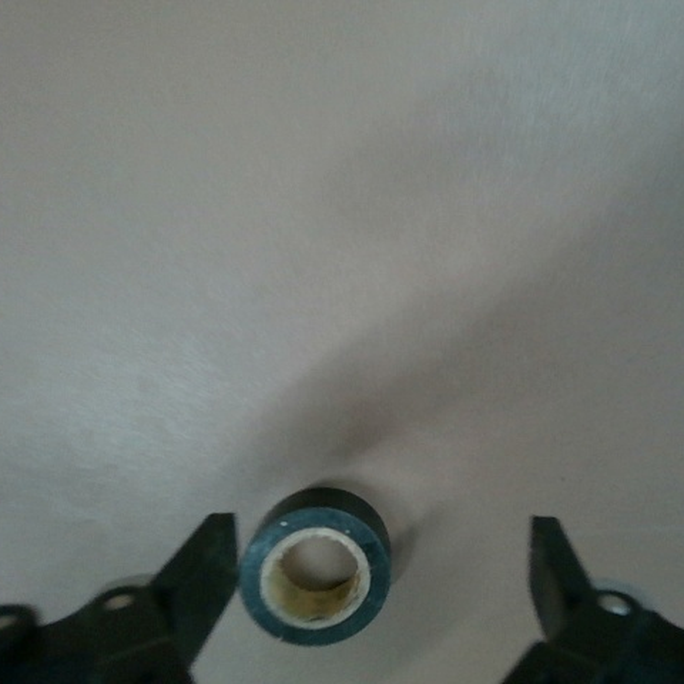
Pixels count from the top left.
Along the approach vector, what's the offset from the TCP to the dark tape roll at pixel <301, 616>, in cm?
2.4 cm.
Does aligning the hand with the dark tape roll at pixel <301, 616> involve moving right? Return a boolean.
False
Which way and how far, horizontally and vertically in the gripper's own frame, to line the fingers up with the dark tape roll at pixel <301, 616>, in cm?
Left 3.0 cm / down 3.3 cm.
